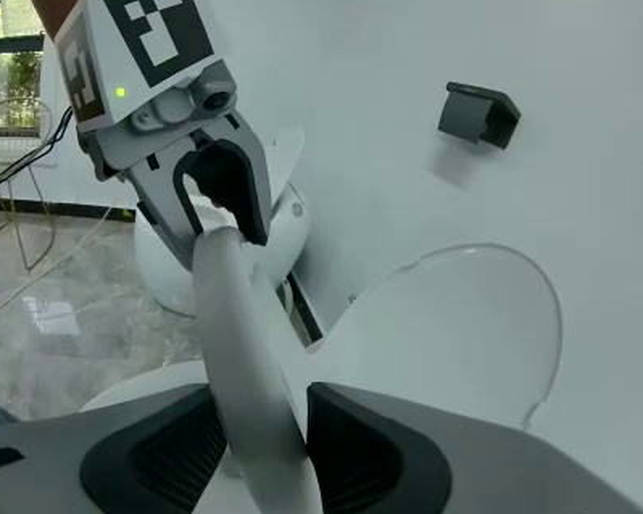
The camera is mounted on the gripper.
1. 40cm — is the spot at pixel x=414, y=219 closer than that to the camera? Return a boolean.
False
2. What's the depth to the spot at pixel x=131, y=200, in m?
1.104m.
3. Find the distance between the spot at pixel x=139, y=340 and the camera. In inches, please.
28.4in.
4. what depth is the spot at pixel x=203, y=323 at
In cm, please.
9.1cm.
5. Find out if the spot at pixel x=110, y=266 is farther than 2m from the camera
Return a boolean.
False
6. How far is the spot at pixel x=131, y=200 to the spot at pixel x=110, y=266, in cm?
44.8cm.
